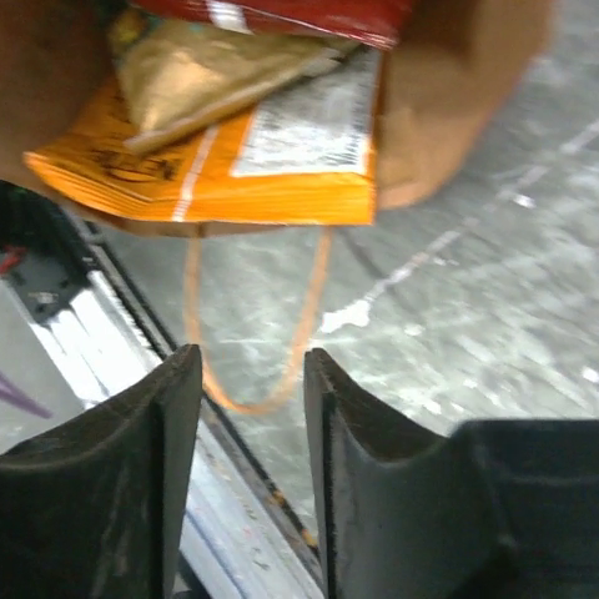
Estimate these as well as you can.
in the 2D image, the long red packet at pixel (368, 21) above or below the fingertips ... Above.
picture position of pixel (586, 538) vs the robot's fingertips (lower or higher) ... Lower.
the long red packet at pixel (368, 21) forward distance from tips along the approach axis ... 10 centimeters.
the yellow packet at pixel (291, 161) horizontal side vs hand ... Right.
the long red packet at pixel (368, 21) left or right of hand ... Right.
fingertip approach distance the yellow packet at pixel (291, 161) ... 11 centimeters.
